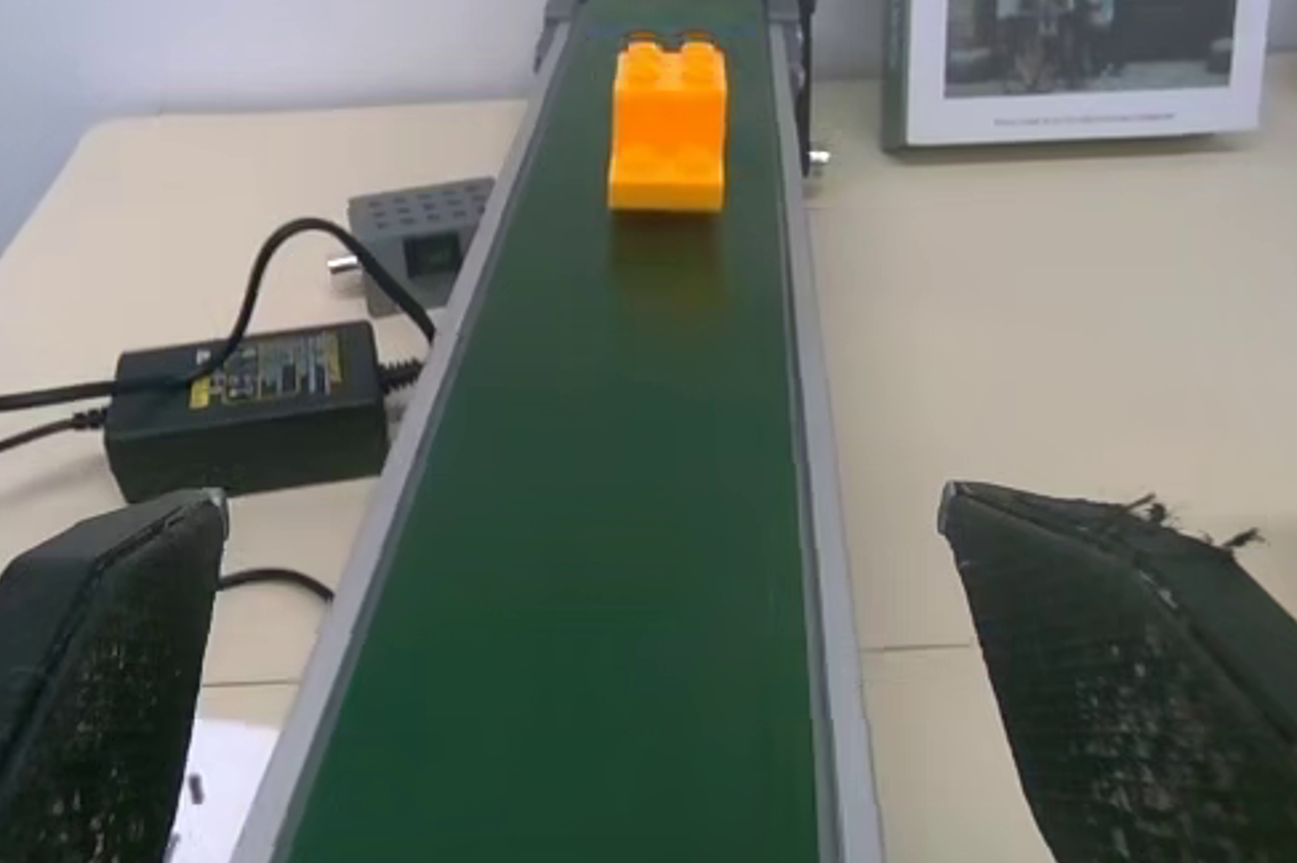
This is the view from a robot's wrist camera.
### What's the distance to the block @ (x=669, y=94) from the camera position? Use cm. Roughly is fine.
31 centimeters, roughly.

### To grasp the block @ (x=669, y=94), what opening width is needed? Use cm. Roughly is fine.
Something like 3 centimeters.

### what length is the block @ (x=669, y=94)
Use cm. Roughly is fine.
I make the block @ (x=669, y=94) about 5 centimeters.

### What's the camera's distance to the black power adapter? Use cm. Roughly is fine.
The camera is 35 centimeters from the black power adapter.

